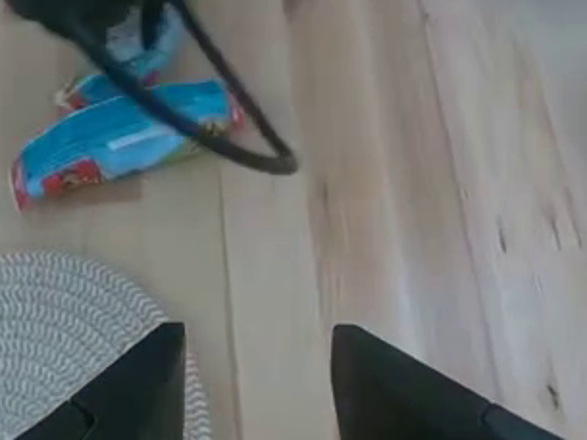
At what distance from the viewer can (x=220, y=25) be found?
36.7 cm

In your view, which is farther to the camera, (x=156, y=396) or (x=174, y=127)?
(x=174, y=127)

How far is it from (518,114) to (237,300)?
180 mm

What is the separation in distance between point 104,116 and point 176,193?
0.055m

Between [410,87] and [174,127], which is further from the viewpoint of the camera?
[410,87]

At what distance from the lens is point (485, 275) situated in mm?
326

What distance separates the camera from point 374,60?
362 mm

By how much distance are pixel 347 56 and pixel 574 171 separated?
5.23 inches

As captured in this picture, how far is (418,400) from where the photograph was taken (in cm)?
7.8

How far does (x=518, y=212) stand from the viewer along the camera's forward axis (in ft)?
1.105

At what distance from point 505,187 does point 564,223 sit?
0.110 feet

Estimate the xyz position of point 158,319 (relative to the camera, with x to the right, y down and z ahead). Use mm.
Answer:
(-67, 50, 303)

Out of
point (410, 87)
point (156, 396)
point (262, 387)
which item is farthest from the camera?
point (410, 87)

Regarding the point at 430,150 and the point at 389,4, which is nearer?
the point at 430,150

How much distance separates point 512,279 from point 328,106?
0.428 feet

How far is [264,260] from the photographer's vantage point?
32.4cm

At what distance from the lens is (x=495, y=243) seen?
331 mm

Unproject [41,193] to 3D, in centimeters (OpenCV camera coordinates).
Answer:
(-13.2, -1.4, 31.3)

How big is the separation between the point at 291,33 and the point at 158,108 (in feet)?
0.314

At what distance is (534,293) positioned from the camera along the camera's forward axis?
32.5 centimetres

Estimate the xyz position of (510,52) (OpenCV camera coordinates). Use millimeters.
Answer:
(117, -91, 365)

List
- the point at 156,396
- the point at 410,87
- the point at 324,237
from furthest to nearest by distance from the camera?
the point at 410,87 → the point at 324,237 → the point at 156,396

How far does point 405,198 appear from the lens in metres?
0.337
